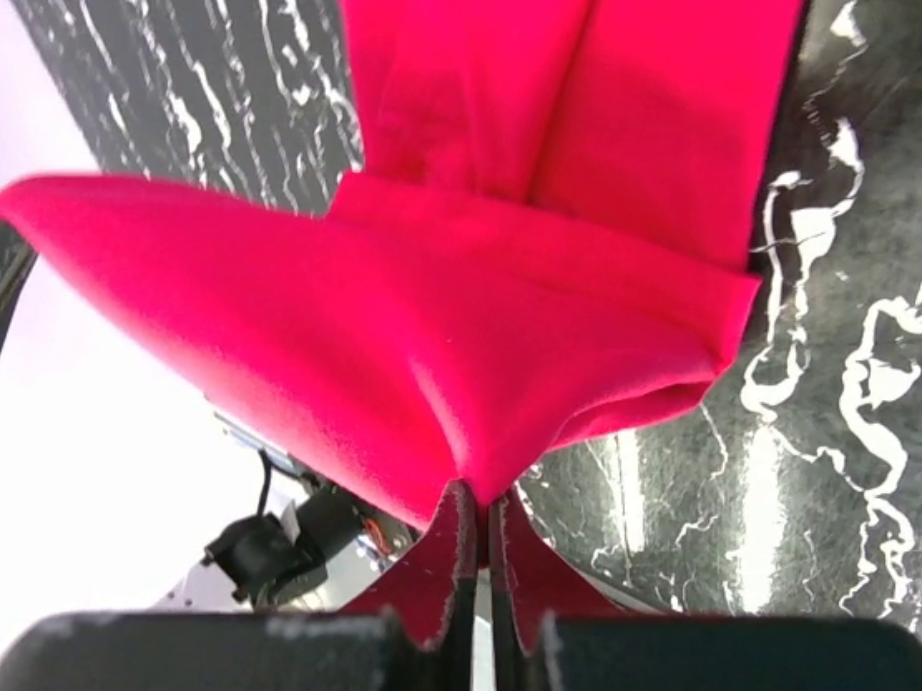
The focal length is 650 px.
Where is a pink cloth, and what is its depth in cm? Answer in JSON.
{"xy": [502, 191], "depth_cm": 26.8}
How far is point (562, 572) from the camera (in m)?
0.09
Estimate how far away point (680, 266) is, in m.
0.24
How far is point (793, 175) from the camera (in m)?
0.21
